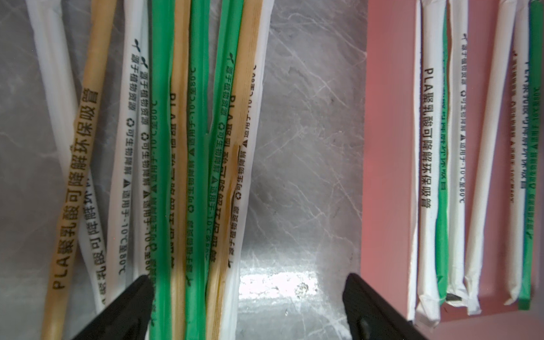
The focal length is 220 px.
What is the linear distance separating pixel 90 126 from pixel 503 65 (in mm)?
284

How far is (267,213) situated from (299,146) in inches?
1.78

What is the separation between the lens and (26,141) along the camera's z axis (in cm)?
9.9

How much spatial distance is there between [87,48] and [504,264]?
32.5 cm

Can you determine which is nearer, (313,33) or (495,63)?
(313,33)

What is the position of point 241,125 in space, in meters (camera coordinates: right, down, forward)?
(-0.019, -0.025, 0.127)

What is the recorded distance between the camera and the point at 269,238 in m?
0.140

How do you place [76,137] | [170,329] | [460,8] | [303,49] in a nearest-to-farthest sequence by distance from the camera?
[76,137], [170,329], [303,49], [460,8]

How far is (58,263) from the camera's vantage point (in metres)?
0.095

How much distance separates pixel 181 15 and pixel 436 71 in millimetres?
171

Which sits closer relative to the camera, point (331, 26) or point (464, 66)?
point (331, 26)

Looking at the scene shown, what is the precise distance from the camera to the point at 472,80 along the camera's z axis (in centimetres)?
18.0

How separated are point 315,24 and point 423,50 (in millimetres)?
82

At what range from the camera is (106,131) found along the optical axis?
0.110 metres

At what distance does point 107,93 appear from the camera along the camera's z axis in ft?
0.358

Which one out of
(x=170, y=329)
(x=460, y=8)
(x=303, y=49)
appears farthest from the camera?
(x=460, y=8)

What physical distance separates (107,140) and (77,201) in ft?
0.106

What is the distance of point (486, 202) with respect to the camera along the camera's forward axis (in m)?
0.183

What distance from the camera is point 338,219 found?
0.154 meters

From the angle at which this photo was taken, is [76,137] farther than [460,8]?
No

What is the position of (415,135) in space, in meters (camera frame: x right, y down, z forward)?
(0.100, -0.023, 0.165)

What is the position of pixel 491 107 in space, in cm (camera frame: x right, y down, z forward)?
(16.7, -4.5, 18.3)

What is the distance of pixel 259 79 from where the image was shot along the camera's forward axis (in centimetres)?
13.0
